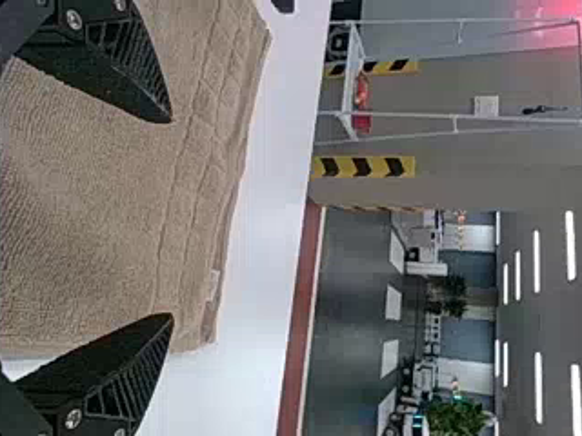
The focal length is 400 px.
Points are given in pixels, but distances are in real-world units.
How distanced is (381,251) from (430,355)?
8.747 metres

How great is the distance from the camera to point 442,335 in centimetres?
1316.2

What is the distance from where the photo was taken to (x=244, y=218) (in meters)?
0.413

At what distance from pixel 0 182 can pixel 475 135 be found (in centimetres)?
214.7

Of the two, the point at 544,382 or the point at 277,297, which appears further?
the point at 544,382

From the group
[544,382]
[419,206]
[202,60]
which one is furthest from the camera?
[544,382]

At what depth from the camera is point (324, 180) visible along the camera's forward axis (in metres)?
2.434

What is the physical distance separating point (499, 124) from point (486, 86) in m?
0.244

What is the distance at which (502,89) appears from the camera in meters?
2.000

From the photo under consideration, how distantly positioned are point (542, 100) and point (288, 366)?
2.205 m

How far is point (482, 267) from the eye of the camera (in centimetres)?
1223.1

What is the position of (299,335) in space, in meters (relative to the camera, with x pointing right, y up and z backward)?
(0.064, -0.833, -2.813)

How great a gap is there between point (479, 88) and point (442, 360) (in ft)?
42.330

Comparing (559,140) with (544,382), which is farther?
(544,382)

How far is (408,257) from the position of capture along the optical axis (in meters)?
8.899

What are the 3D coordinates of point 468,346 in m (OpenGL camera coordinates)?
(6.003, -4.346, -12.834)

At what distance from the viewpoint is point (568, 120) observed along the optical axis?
1.613 meters

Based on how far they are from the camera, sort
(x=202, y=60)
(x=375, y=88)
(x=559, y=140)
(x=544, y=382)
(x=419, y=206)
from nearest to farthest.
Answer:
1. (x=202, y=60)
2. (x=559, y=140)
3. (x=375, y=88)
4. (x=419, y=206)
5. (x=544, y=382)

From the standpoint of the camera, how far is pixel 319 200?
2.878m

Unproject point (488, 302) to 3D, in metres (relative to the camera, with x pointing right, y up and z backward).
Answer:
(6.403, -2.748, -12.245)

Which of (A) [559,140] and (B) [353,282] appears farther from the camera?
(B) [353,282]

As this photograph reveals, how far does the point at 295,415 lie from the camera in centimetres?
281.5

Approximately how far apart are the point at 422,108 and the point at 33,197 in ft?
7.256
